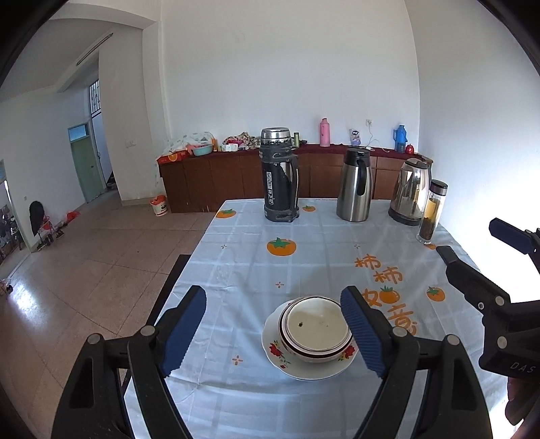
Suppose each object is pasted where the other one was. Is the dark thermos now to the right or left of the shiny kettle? right
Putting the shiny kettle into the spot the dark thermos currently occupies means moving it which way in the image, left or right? left
